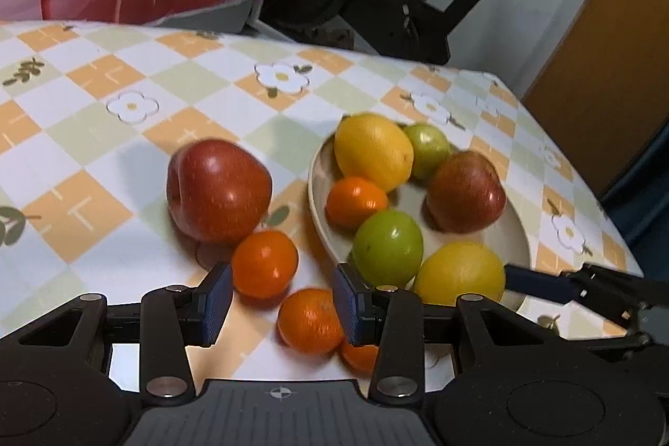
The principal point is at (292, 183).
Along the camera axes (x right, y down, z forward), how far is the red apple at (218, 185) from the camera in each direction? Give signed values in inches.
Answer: (-1.3, 0.1, 7.9)
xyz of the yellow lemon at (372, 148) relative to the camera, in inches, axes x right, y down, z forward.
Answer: (2.5, -0.9, 10.4)
